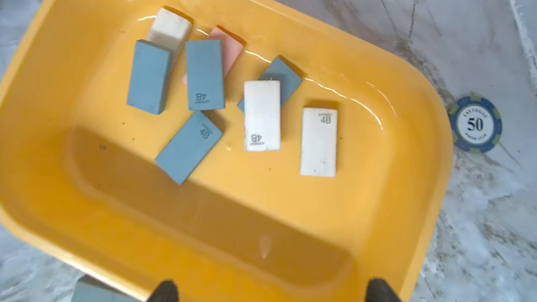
How far ahead, along the approach direction, is the storage box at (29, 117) from the gripper fingers in metres? Tell me briefly.
About 0.117 metres.
Is the storage box positioned to the left or right of the gripper in this frame? Tell me briefly.
Left, judging by the image.
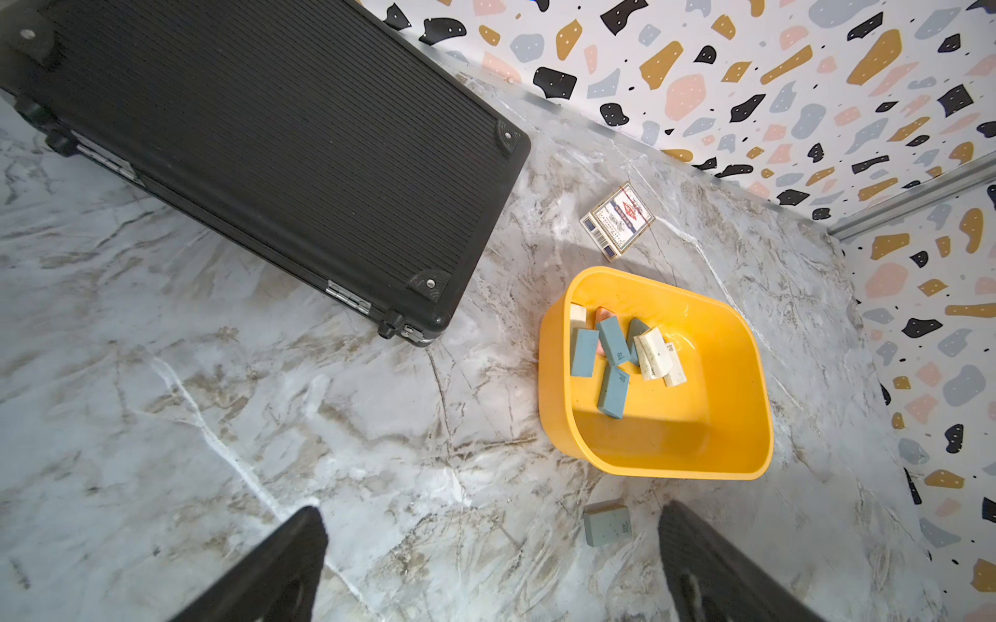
How far ahead, along the approach direction, is the blue eraser from the gripper fingers in metres? Tell me briefly.
About 0.241 metres.
Is the small flat packet positioned to the left or right of the gripper in this frame? Tell me briefly.
Right, judging by the image.
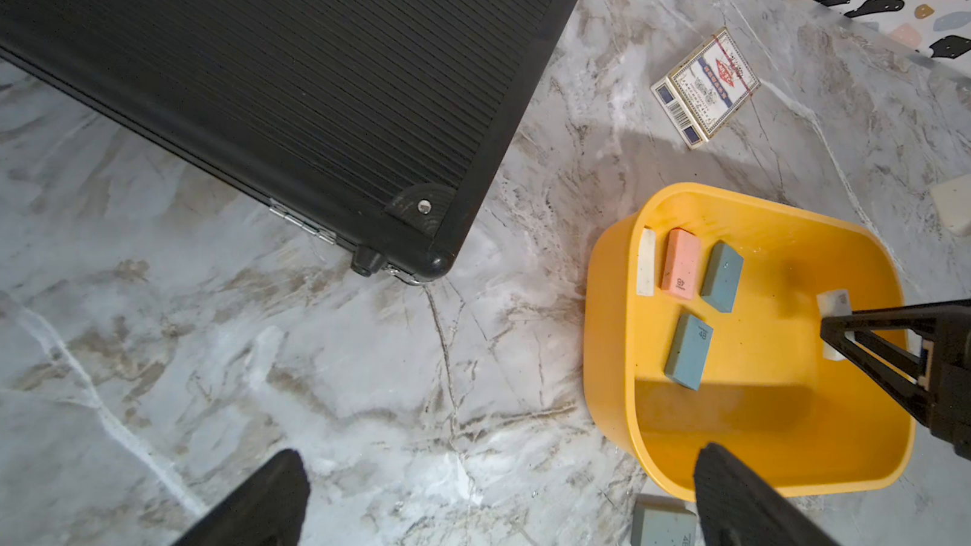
How far ahead, along the approach direction, is the black case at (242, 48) from the gripper fingers in metres? Tell me briefly.
About 0.126 metres.
Is the black case positioned to the left or right of the gripper in this frame? Tell me briefly.
Left, judging by the image.
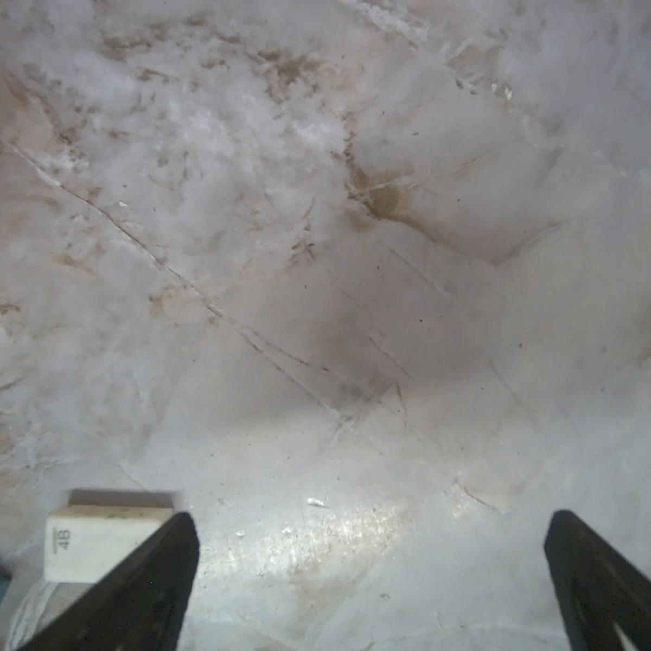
How far ahead, along the approach direction, is the stray white eraser at (98, 541) from the gripper fingers in metres? Tell me briefly.
About 0.026 metres.
Is the stray white eraser at (98, 541) positioned to the left or right of the gripper in this frame? Tell me briefly.
Left, judging by the image.
